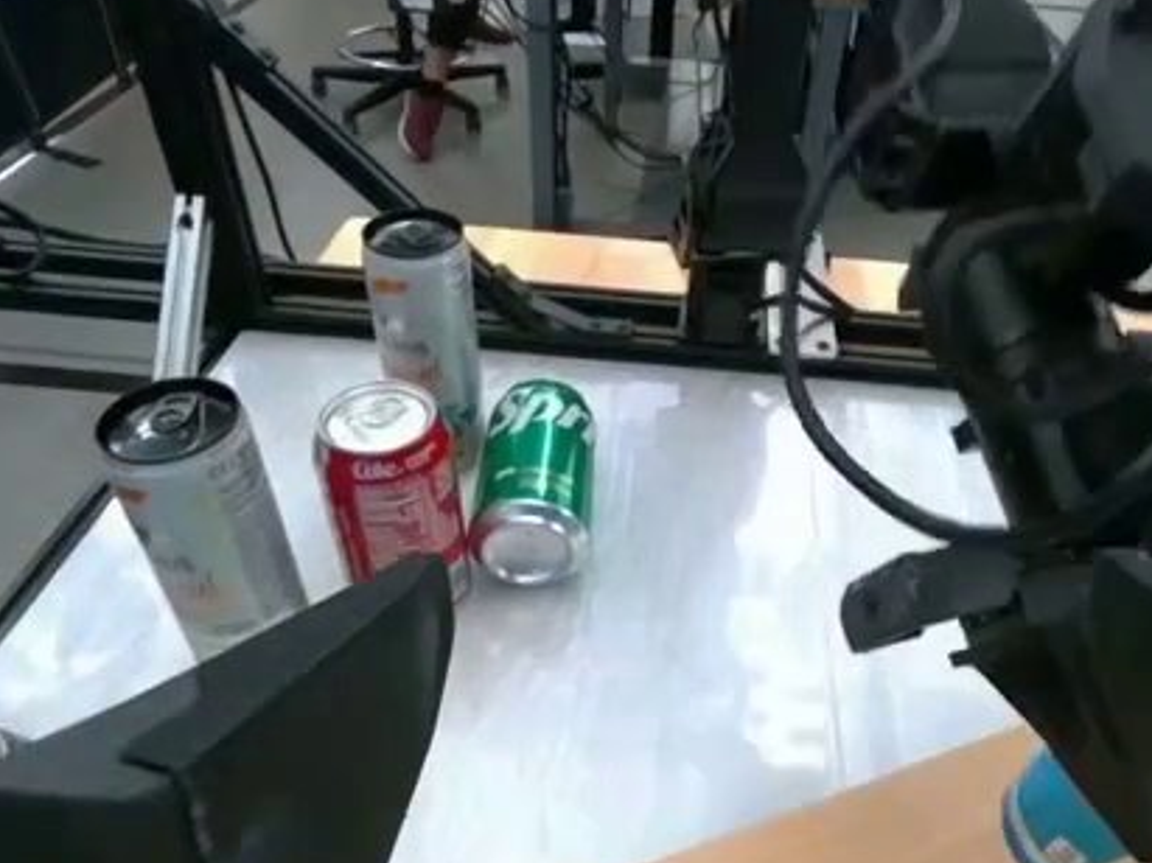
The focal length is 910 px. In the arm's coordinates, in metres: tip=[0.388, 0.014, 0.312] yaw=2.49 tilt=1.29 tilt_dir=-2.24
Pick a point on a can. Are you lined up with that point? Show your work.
Can: pixel (175, 435)
Spot straight below the gripper: below the picture
Error right in the picture ≈ -0.209 m
Error up in the picture ≈ 0.220 m
Picture right, in the arm's axes = (cos(yaw), sin(yaw)) = (cos(2.49), sin(2.49)) = (-0.795, 0.606)
Picture up, in the arm's axes = (-sin(yaw), cos(yaw)) = (-0.606, -0.795)
Move = error right * picture right + error up * picture up = -0.209 * (-0.795, 0.606) + 0.220 * (-0.606, -0.795) = (0.033, -0.302) m
New position = tip + move = (0.388, 0.014) + (0.033, -0.302) = (0.421, -0.288) m
Distance to move = sqrt(0.033^2 + (-0.302)^2) = 0.304 m
Lined up (within 0.02 m)? 0.304 >= 0.02, so no
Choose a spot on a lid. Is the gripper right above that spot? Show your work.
Lid: pixel (382, 416)
Spot straight below the gripper: below the picture
Error right in the picture ≈ -0.147 m
Error up in the picture ≈ 0.283 m
Picture right, in the arm's axes = (cos(yaw), sin(yaw)) = (cos(2.49), sin(2.49)) = (-0.795, 0.606)
Picture up, in the arm's axes = (-sin(yaw), cos(yaw)) = (-0.606, -0.795)
Move = error right * picture right + error up * picture up = -0.147 * (-0.795, 0.606) + 0.283 * (-0.606, -0.795) = (-0.055, -0.314) m
New position = tip + move = (0.388, 0.014) + (-0.055, -0.314) = (0.333, -0.300) m
Distance to move = sqrt((-0.055)^2 + (-0.314)^2) = 0.319 m
Lined up (within 0.02 m)? 0.319 >= 0.02, so no
